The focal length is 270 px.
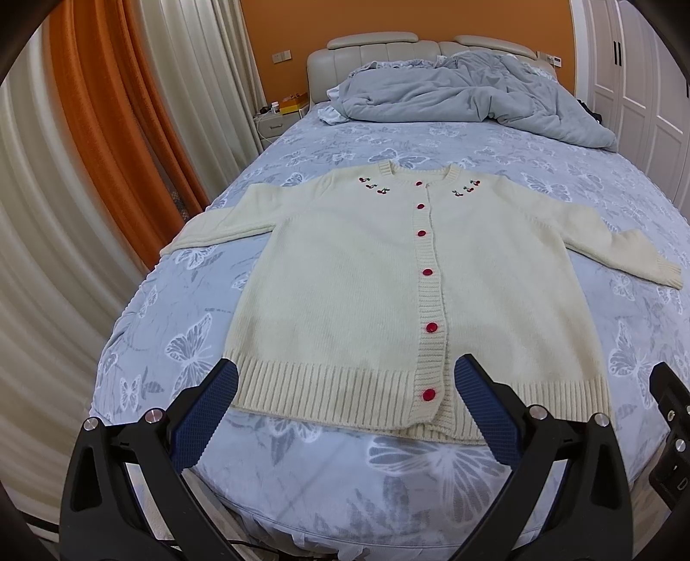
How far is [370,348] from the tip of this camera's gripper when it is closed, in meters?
0.15

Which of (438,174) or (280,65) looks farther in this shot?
(280,65)

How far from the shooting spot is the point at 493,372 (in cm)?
22.5

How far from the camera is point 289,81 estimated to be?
165.9cm

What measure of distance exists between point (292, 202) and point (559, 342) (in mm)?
505

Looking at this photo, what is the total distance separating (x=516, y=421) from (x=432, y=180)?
527mm

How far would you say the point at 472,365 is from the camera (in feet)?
0.31

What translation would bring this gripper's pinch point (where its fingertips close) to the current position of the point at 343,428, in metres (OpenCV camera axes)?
(0.000, 0.104, 0.091)

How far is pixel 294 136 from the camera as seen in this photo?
0.91 metres

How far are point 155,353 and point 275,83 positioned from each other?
87.66 inches

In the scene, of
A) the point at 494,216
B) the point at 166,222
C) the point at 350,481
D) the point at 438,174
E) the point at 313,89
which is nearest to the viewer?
the point at 350,481

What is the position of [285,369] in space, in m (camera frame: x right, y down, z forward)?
(-0.064, 0.097, 0.273)

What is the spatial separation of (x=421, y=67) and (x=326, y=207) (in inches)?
53.58

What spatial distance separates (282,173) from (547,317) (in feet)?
2.17

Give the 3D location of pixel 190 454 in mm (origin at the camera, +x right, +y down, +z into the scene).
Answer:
(-50, 56, 61)

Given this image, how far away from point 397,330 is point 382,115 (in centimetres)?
91.0

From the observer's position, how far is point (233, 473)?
0.638 feet

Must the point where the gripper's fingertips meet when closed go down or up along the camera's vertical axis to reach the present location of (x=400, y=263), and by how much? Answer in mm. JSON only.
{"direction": "up", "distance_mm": 57}

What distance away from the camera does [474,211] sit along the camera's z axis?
412mm

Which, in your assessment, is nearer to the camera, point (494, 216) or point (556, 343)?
point (556, 343)

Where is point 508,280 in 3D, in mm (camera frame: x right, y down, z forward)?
(208, 0, 291)

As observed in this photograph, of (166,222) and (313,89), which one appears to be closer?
(166,222)

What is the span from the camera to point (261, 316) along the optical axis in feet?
1.07

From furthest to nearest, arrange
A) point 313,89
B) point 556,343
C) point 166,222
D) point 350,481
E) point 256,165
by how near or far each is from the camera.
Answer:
point 313,89, point 166,222, point 256,165, point 556,343, point 350,481

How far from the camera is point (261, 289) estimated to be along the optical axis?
36.0 cm

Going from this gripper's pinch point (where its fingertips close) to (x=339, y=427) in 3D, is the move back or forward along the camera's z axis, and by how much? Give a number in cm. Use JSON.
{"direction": "forward", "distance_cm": 9.2}

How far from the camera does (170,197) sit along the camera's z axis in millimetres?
1037
